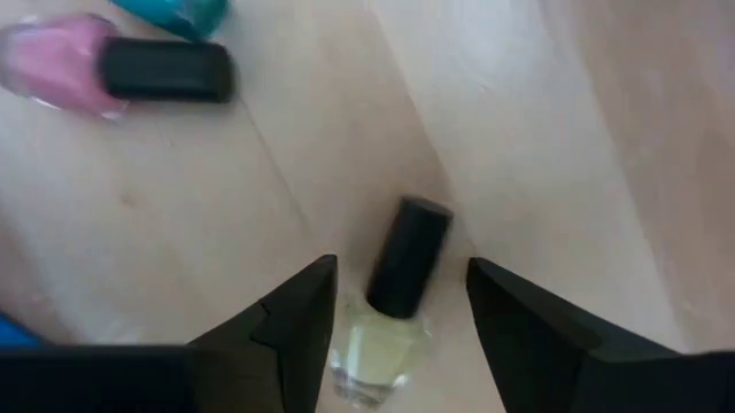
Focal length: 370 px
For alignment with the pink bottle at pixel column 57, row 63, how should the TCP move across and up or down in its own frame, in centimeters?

left: 9.1; up: 5.7

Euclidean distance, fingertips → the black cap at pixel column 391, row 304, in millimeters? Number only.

12

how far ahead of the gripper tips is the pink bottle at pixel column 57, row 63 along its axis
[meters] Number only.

0.007

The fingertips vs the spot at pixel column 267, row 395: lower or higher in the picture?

higher

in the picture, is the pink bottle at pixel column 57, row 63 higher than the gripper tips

yes

